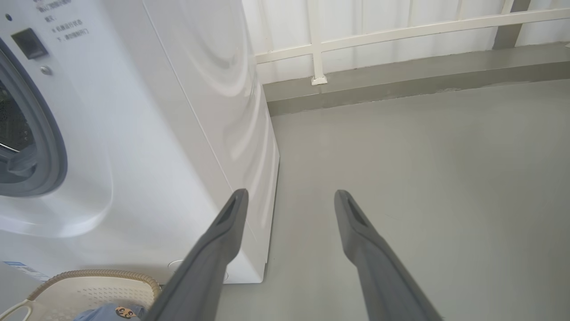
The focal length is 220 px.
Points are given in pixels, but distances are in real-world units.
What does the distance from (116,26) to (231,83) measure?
212mm

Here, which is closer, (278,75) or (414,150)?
(414,150)

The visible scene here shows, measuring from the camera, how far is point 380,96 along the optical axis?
860mm

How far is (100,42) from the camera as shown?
0.493ft

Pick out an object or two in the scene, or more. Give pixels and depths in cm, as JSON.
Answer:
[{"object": "grey gasket", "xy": [49, 147], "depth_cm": 23.7}, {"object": "white railing", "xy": [400, 31], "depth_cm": 79.7}]

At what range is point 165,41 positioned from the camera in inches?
7.79

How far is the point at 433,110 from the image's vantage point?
74.6cm

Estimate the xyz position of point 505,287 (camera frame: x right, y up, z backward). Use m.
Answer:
(0.365, -0.207, -0.333)

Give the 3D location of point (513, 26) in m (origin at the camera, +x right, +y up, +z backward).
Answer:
(0.922, 0.538, -0.800)

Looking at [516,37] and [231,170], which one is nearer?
[231,170]

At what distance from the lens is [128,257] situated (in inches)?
14.34

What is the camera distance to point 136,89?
172mm

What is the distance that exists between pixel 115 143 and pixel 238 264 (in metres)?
0.255

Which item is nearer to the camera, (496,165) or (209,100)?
(209,100)

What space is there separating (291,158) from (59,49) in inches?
23.49

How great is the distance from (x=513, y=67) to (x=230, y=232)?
114.7 cm

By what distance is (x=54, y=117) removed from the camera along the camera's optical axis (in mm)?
215

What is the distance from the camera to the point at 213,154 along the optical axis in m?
0.272
